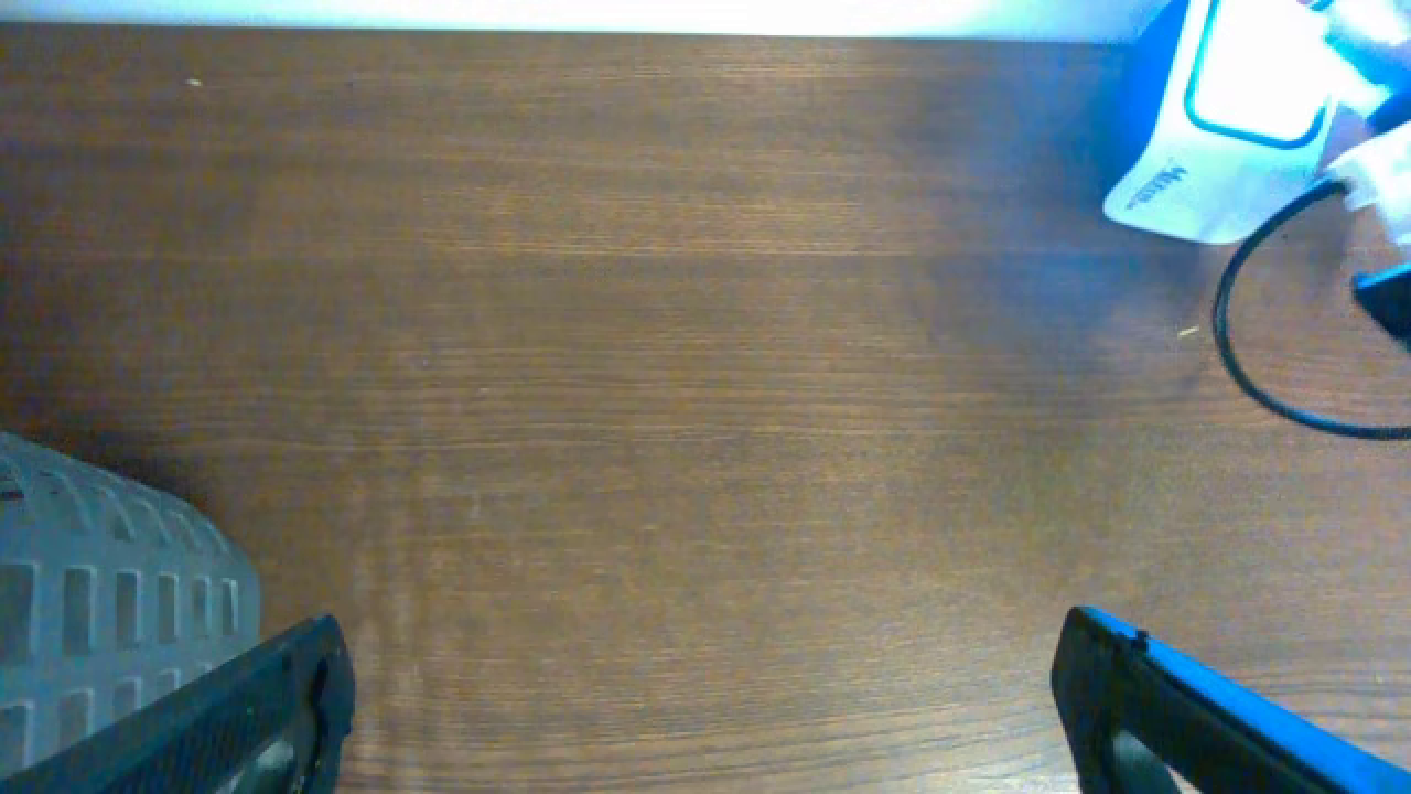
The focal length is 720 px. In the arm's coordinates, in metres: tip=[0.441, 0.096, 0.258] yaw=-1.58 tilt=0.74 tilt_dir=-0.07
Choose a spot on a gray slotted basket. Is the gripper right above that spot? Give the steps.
Gray slotted basket: at (128, 585)
Going straight down, the gripper lands at: (673, 616)
Error right in the image: about -0.180 m
Error up in the image: about 0.009 m
Image right, in the arm's axes = (cos(yaw), sin(yaw)) = (cos(-1.58), sin(-1.58)) = (-0.009, -1.000)
Image up, in the arm's axes = (-sin(yaw), cos(yaw)) = (1.000, -0.009)
Move = error right * image right + error up * image up = -0.180 * (-0.009, -1.000) + 0.009 * (1.000, -0.009) = (0.011, 0.180) m
New position = tip + move = (0.441, 0.096) + (0.011, 0.180) = (0.452, 0.276) m
Distance to move = sqrt(0.011^2 + 0.180^2) = 0.180 m
Lined up (within 0.02 m)? 0.180 >= 0.02, so no
